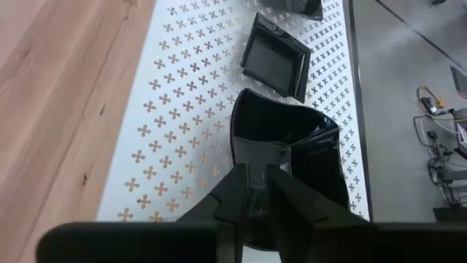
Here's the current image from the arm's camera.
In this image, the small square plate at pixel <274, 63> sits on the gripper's right.
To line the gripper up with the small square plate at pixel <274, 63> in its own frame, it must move 4 centimetres up.
